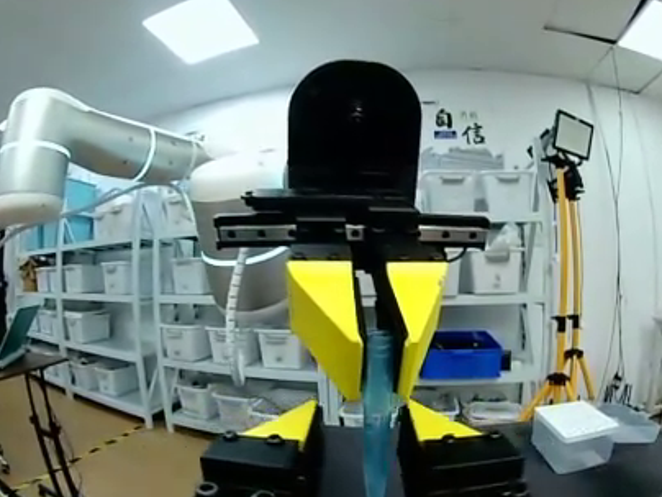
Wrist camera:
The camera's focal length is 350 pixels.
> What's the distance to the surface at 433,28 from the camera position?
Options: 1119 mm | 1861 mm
1861 mm
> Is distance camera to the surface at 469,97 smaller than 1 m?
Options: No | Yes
No
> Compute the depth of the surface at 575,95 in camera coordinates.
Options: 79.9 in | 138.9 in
79.9 in
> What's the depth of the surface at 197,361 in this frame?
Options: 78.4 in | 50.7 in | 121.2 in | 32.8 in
78.4 in
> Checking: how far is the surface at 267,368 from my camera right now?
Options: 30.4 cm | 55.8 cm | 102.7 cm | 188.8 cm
188.8 cm
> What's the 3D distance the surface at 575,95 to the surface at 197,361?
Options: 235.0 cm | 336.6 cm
336.6 cm
